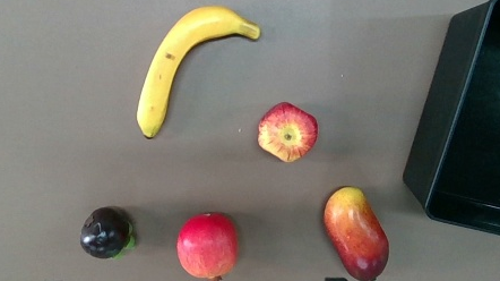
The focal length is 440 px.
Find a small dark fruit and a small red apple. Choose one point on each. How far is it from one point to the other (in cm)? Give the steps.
Small dark fruit: at (105, 233), depth ≈ 52.6 cm
Small red apple: at (289, 132), depth ≈ 49.1 cm
Offset across the image ≈ 24.8 cm
Depth offset = 52.6 − 49.1 = 3.5 cm
Distance = √(offset across the image² + depth offset²) = √(24.8² + 3.5²) = 25.0 cm
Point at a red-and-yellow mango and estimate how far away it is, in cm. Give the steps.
Position in the image: (356, 233)
Edges: (333, 191), (378, 275)
Apparent size = √((378 − 333)² + (275 − 191)²) = 95 px
Physical size ≈ 11.4 cm
Depth = focal length × physical size ÷ apparent size = 440 × 11.4 ÷ 95 = 52.8 cm
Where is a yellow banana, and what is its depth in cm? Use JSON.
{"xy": [175, 60], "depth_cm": 51.2}
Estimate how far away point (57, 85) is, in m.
0.556
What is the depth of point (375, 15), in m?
0.530
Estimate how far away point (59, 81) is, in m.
0.555
